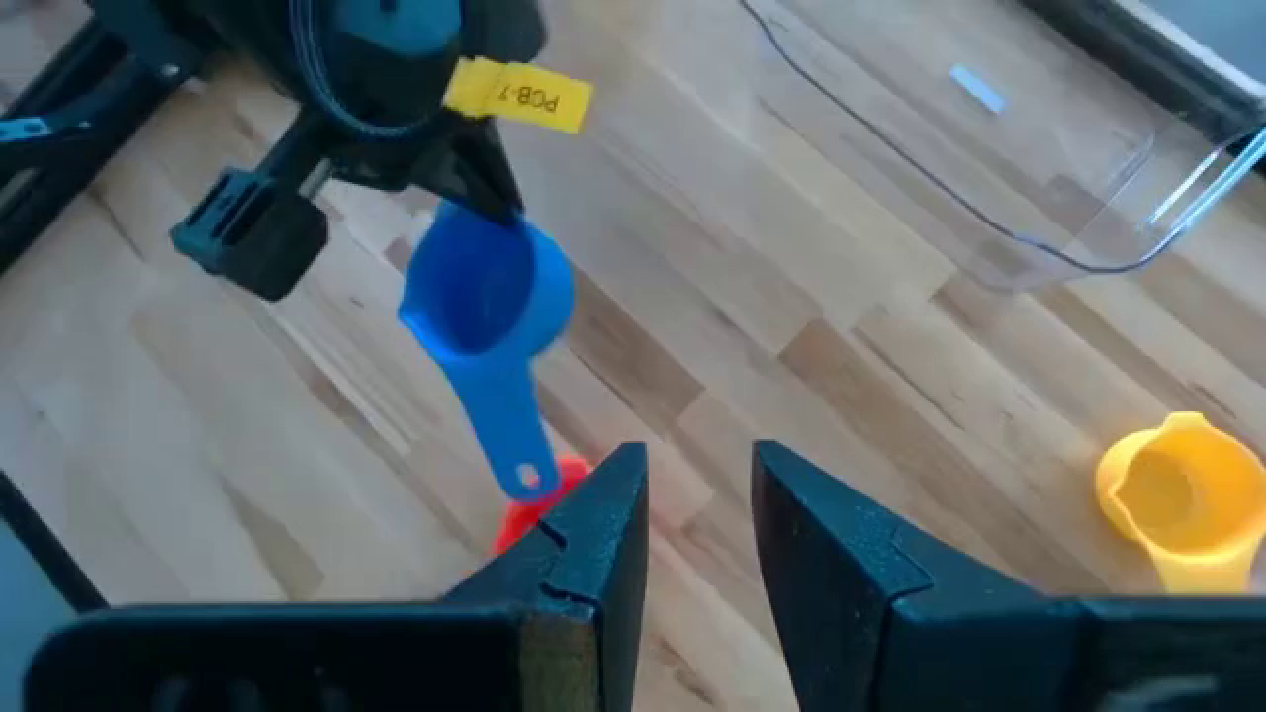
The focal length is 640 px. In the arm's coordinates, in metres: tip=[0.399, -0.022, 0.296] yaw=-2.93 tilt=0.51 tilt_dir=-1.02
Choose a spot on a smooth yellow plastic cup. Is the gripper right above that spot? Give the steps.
Smooth yellow plastic cup: at (1179, 481)
Going straight down, the gripper lands at: (750, 446)
Error right in the image ~ 0.245 m
Error up in the image ~ -0.019 m
Image right, in the arm's axes = (cos(yaw), sin(yaw)) = (cos(-2.93), sin(-2.93)) = (-0.978, -0.210)
Image up, in the arm's axes = (-sin(yaw), cos(yaw)) = (0.210, -0.978)
Move = error right * image right + error up * image up = 0.245 * (-0.978, -0.210) + (-0.019) * (0.210, -0.978) = (-0.244, -0.033) m
New position = tip + move = (0.399, -0.022) + (-0.244, -0.033) = (0.155, -0.055) m
Length of the move = sqrt((-0.244)**2 + (-0.033)**2) = 0.246 m
Lined up (within 0.02 m)? 0.246 >= 0.02, so no
